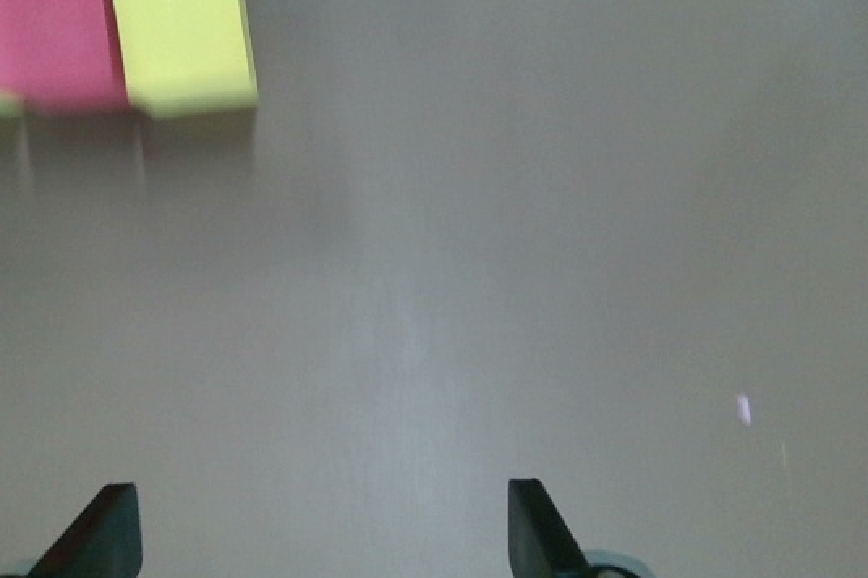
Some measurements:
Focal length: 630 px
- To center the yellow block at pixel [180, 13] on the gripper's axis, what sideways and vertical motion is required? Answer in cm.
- The gripper should go 8.2 cm to the left and 16.6 cm up.
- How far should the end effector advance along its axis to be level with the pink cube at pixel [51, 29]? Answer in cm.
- 17.5 cm in the pointing direction.
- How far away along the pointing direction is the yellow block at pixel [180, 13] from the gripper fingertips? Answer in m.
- Estimated 0.173 m.
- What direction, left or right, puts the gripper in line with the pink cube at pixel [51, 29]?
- Easy: left.
